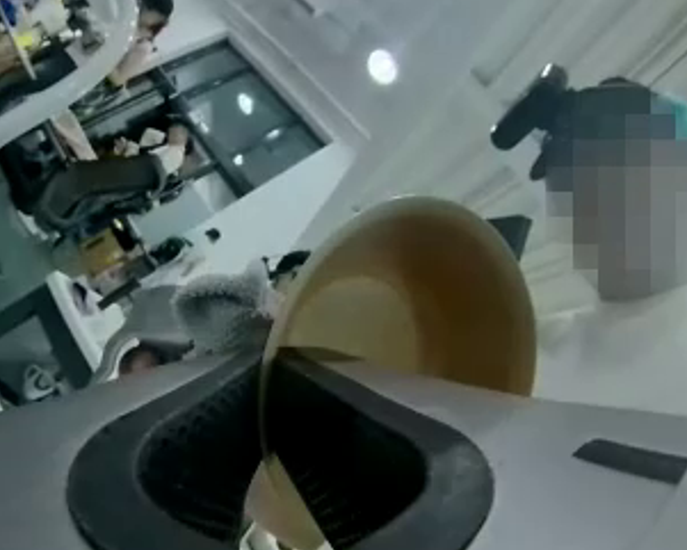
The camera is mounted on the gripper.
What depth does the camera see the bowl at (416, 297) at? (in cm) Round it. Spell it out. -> Sixteen centimetres
